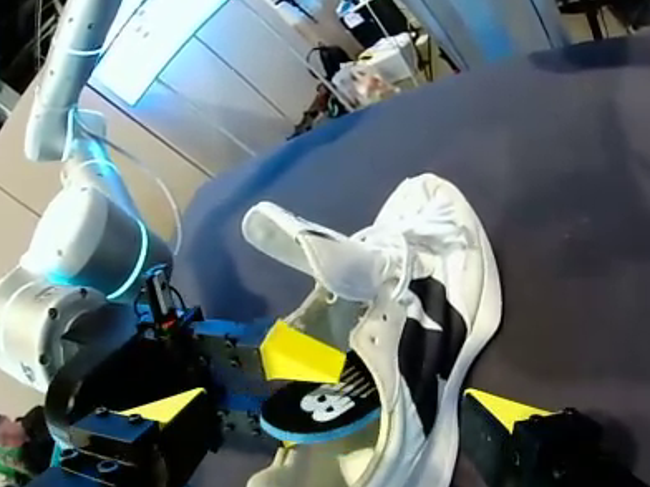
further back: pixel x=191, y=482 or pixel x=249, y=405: Pixel x=191, y=482
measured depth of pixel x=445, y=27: 67 cm
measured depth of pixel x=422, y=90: 48 cm
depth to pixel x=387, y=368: 17 cm
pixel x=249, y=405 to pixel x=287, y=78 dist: 287 cm
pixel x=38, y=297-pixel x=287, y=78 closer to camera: Pixel x=38, y=297
